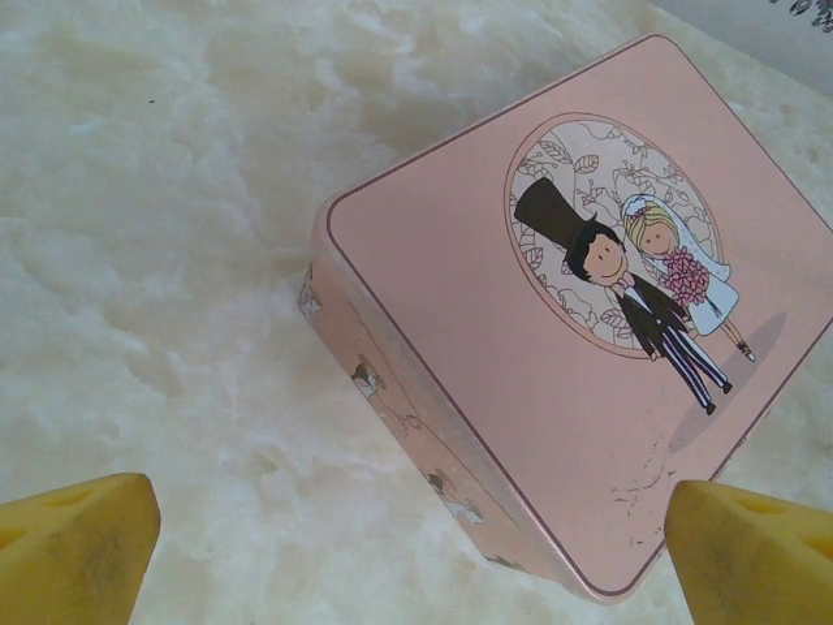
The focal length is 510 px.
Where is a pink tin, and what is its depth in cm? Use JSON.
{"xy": [570, 300], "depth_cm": 20.8}
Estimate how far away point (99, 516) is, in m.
0.079
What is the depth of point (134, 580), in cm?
8.9
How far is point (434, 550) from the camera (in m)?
0.245
